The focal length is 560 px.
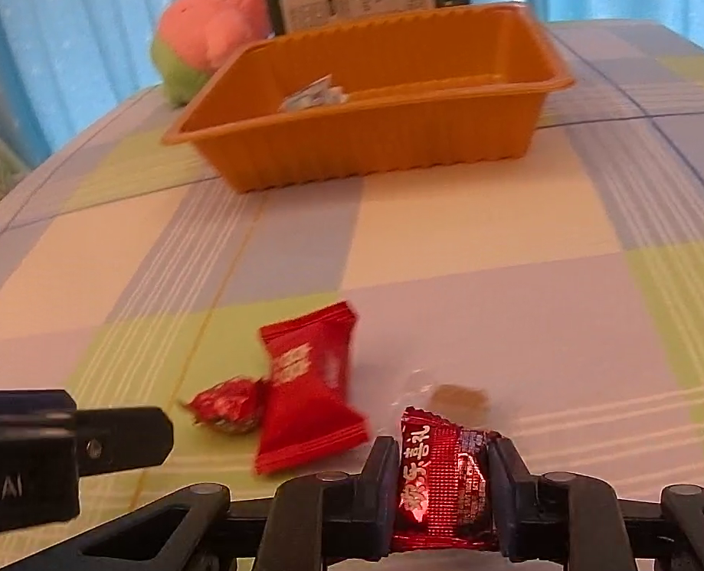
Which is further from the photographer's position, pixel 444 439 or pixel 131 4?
pixel 131 4

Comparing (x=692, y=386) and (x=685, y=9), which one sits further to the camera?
(x=685, y=9)

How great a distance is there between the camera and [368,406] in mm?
228

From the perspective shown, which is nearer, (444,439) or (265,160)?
(444,439)

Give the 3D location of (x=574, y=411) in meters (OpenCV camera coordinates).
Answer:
(0.083, 0.047, 0.200)

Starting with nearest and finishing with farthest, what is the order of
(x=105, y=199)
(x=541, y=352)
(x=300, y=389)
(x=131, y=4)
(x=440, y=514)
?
(x=440, y=514) < (x=300, y=389) < (x=541, y=352) < (x=105, y=199) < (x=131, y=4)

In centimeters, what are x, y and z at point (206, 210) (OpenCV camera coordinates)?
(-10.9, -5.6, 41.5)

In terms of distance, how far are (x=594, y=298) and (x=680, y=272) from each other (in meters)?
0.05

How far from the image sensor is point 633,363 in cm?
21.1

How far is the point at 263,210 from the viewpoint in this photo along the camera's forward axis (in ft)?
1.29

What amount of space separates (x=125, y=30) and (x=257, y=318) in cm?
104.8

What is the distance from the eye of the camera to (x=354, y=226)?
0.35 metres

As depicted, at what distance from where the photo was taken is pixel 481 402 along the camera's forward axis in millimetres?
203

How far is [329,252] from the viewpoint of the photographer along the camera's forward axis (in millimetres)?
329

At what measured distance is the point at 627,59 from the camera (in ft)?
1.71

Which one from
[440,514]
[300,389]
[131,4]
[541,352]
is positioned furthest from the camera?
[131,4]

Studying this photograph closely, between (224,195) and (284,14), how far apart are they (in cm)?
24.0

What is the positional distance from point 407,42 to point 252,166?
0.21 meters

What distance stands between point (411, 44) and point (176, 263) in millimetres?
296

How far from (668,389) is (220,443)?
182 mm

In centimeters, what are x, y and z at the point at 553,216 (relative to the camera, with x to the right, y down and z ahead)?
(11.3, -4.0, 31.0)

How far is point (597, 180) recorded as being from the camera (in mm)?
332

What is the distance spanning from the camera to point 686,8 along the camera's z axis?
0.69 m
